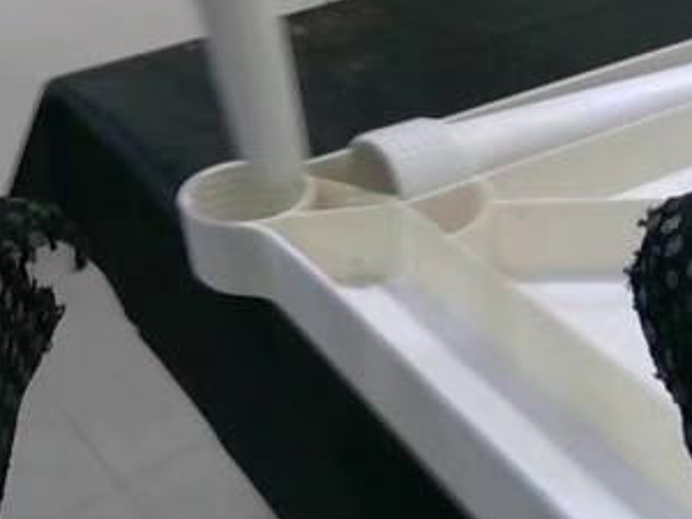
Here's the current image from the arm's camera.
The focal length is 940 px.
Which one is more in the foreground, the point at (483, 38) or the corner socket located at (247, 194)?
corner socket located at (247, 194)
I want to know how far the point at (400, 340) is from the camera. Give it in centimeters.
30.0
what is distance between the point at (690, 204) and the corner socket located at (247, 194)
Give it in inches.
10.7
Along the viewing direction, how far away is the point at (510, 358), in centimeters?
29.5
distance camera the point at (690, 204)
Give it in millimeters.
99
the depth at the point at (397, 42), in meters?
0.613
